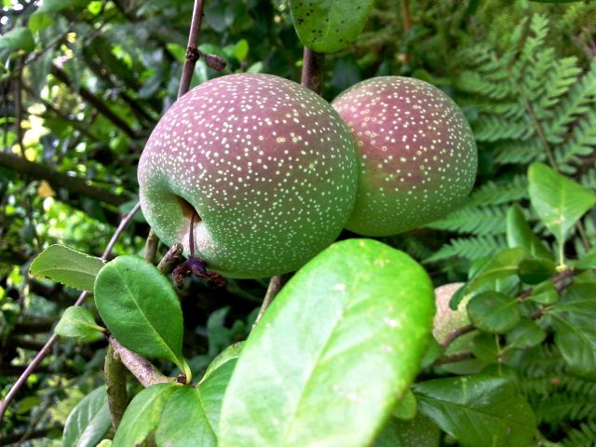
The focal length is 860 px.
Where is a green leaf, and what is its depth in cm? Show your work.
Pixel: (141, 308)
Edges: (109, 263), (185, 372)
Size in pixels = sqrt((185 - 109)^2 + (372 - 263)^2) = 133 px
Actual size ≈ 3.6 cm
Distance = focal length * actual size / size in pixels = 860 * 3.6 / 133 = 23.3 cm
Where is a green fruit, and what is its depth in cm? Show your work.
Pixel: (250, 174)
Edges: (138, 172), (356, 176)
Size in pixels = sqrt((356 - 138)^2 + (176 - 172)^2) = 218 px
Actual size ≈ 6.0 cm
Distance = focal length * actual size / size in pixels = 860 * 6.0 / 218 = 23.7 cm
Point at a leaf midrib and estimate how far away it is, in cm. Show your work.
Pixel: (148, 321)
Edges: (116, 269), (181, 368)
Size in pixels = sqrt((181 - 116)^2 + (368 - 269)^2) = 118 px
Actual size ≈ 3.3 cm
Distance = focal length * actual size / size in pixels = 860 * 3.3 / 118 = 24.1 cm
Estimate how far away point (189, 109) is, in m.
0.24
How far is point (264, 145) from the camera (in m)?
0.23
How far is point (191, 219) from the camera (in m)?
0.25
